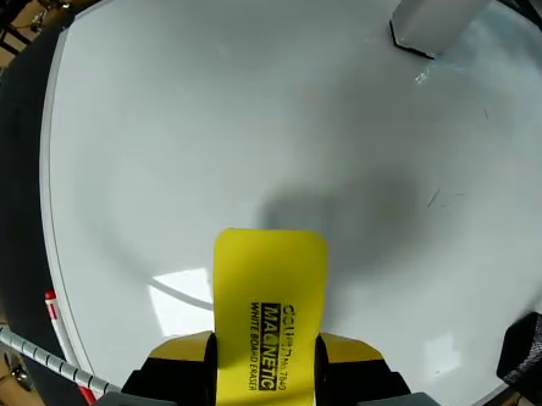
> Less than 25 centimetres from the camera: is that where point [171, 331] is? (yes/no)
Yes.
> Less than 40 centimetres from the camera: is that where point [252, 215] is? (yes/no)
Yes.
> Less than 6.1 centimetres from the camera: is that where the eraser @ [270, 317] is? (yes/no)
No.
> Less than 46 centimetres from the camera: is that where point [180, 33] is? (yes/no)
Yes.
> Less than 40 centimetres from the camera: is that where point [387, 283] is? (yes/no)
Yes.
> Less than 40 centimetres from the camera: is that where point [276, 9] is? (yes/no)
Yes.
